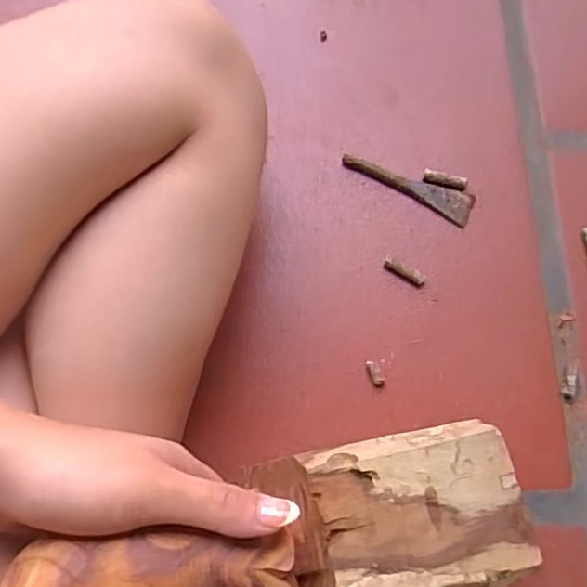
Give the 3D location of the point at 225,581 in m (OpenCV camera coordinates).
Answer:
(-0.028, 0.117, 0.243)

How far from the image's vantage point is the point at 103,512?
229 mm

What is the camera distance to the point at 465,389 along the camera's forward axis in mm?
396

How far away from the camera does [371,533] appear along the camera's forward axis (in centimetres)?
26.3

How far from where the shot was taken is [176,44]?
0.309m

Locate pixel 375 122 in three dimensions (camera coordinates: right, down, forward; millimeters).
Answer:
(63, -131, 460)

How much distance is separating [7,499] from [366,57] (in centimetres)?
40.4

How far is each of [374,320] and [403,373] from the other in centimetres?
4.0

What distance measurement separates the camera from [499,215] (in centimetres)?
44.4

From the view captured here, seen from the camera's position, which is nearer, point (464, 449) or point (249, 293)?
point (464, 449)

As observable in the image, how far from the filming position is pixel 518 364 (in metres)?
0.402

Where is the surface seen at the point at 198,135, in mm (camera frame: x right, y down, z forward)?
(-49, -82, 312)

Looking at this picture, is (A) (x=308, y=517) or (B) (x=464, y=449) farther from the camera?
(B) (x=464, y=449)

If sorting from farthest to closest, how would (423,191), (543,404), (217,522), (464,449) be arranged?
(423,191), (543,404), (464,449), (217,522)

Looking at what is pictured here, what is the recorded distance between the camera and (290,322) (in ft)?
1.333

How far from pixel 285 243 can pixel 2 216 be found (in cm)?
19.6

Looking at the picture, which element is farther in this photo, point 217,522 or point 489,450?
point 489,450

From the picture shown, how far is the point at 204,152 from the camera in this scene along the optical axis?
31.0 cm

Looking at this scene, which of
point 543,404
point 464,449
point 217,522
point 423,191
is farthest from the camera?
point 423,191

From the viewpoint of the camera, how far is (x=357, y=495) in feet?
0.882

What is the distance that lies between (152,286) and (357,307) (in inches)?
6.48

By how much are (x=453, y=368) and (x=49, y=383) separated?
25.0 centimetres

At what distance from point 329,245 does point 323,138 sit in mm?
85
